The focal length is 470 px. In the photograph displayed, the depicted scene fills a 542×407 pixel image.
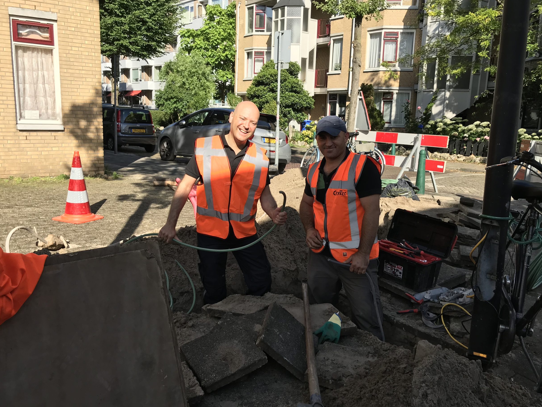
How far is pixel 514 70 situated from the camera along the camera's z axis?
10.2 ft

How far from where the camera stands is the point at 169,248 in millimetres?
5333

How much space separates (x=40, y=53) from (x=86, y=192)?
16.7 feet

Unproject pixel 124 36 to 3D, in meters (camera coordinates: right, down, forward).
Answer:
(-8.65, -9.82, 27.64)

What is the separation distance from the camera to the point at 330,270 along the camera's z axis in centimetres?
411

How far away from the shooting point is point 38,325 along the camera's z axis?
2.13m

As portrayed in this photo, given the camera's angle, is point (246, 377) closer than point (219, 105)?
Yes

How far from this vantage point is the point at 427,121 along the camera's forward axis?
26.9 m

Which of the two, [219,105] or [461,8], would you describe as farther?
[219,105]

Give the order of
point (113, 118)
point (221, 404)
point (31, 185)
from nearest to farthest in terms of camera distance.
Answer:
1. point (221, 404)
2. point (31, 185)
3. point (113, 118)

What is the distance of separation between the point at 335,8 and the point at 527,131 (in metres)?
11.9

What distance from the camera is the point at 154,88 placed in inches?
2389

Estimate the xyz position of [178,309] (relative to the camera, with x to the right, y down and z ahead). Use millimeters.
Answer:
(-968, 1110, 4898)

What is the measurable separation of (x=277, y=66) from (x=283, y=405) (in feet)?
39.9

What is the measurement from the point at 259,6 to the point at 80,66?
30.1 meters

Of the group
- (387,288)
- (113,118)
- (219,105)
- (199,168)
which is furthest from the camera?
(219,105)

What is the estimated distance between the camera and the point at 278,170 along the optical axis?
1466 centimetres

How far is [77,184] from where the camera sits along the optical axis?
746cm

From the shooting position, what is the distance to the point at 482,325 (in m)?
3.43

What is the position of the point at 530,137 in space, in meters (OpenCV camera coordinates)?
(11.10, -2.83, 20.09)

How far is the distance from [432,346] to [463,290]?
2300mm

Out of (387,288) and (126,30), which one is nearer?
(387,288)

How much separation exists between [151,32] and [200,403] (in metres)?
29.3
